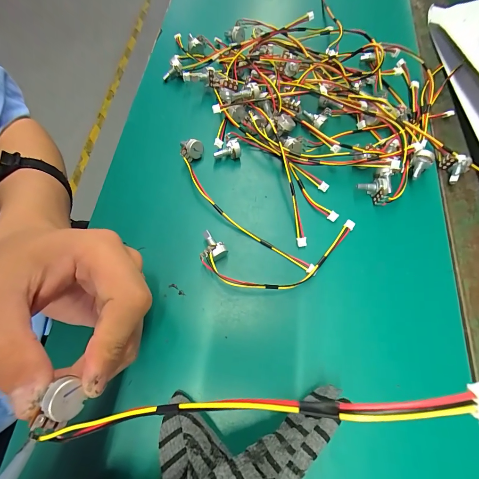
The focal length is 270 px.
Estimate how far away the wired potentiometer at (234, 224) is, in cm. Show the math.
Endpoints: (181, 150), (307, 272)
True size ≈ 14.9 cm
Size in the image = √((307 − 181)² + (272 − 150)²) = 175 px
Depth = focal length × true size ÷ size in the image = 270 × 14.9 ÷ 175 = 23.0 cm
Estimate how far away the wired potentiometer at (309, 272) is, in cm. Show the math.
Endpoints: (199, 258), (355, 225)
True size ≈ 12.2 cm
Size in the image = √((355 − 199)² + (258 − 225)²) = 159 px
Depth = focal length × true size ÷ size in the image = 270 × 12.2 ÷ 159 = 20.7 cm
